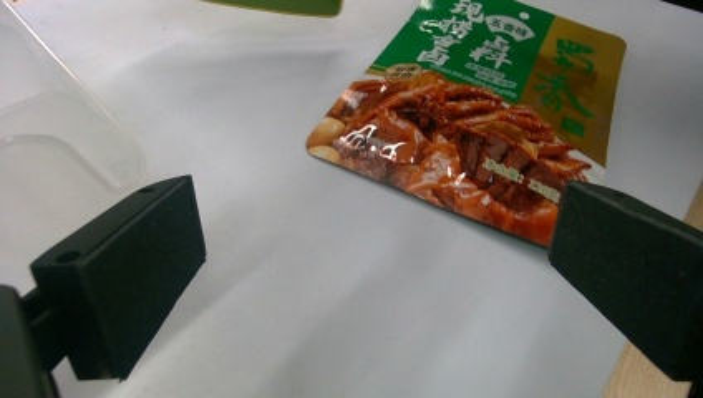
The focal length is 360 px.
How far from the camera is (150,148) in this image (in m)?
0.216

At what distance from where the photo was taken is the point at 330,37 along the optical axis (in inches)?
11.44

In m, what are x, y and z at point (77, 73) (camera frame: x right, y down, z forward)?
(-0.200, -0.092, 0.260)

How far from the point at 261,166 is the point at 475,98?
0.142 m

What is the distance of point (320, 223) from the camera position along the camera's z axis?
187mm

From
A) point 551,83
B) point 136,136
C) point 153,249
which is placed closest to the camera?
point 153,249

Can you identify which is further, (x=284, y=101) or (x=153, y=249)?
(x=284, y=101)

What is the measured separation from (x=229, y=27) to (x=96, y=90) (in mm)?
114

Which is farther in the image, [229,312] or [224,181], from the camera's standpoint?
[224,181]

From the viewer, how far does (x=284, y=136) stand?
0.734 feet

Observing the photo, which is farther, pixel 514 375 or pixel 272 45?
pixel 272 45

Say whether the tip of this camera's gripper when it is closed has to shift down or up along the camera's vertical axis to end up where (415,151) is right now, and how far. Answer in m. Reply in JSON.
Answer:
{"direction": "up", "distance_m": 0.029}

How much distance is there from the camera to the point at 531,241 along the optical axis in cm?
18.0

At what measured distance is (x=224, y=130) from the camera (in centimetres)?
22.6

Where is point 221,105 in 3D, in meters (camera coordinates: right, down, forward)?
(-0.087, -0.063, 0.241)

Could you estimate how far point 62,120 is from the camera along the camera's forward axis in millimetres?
230

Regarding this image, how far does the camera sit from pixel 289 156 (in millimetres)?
214

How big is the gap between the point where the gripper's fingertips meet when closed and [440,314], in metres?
0.075

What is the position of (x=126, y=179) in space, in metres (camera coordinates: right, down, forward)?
(-0.126, -0.011, 0.200)

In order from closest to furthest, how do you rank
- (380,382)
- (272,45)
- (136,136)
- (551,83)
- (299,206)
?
(380,382), (299,206), (136,136), (551,83), (272,45)

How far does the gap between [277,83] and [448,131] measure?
125mm

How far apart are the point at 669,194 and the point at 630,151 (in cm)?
3.4

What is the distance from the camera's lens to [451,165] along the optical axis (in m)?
0.200

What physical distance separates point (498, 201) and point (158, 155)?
19.6cm

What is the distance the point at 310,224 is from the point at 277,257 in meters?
0.024

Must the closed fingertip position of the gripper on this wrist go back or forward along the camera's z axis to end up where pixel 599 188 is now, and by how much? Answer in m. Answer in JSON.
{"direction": "back", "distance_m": 0.028}

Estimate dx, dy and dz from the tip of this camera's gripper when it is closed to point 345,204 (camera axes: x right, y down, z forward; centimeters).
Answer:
(-1.3, 0.1, 8.2)
